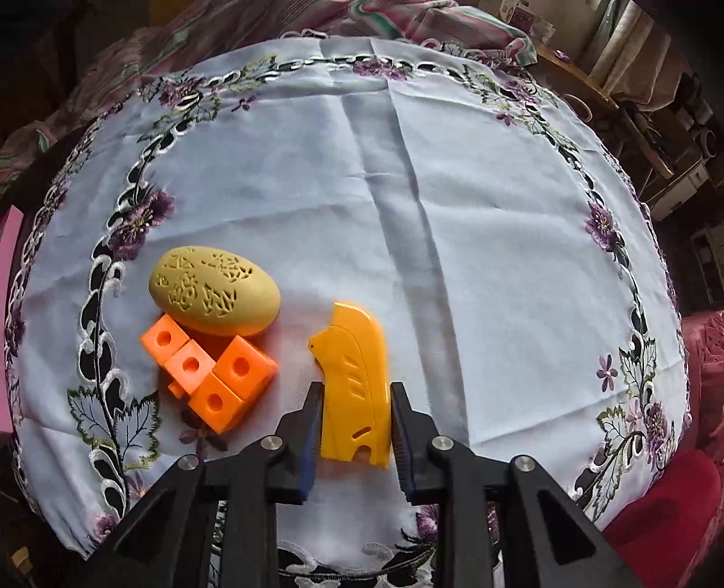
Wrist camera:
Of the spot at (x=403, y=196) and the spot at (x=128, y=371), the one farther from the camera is the spot at (x=403, y=196).
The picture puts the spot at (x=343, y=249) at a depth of 15.0 centimetres.
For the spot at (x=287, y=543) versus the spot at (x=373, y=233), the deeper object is the spot at (x=373, y=233).
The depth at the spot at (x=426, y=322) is 14.1 centimetres.
